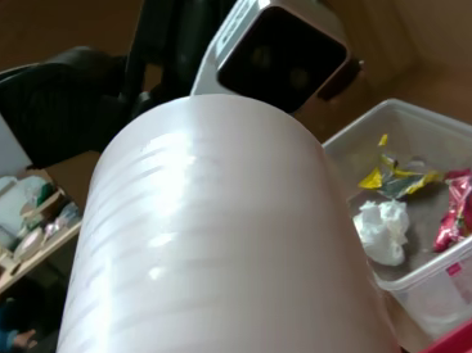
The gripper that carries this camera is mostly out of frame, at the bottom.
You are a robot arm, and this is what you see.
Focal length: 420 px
Checking: how far is the red wrapper at 461,221 from my camera right now (cm)? Number only.
44.6
In the left-right direction, how far is the red wrapper at 461,221 from the fingers (cm)?
right by 25.9
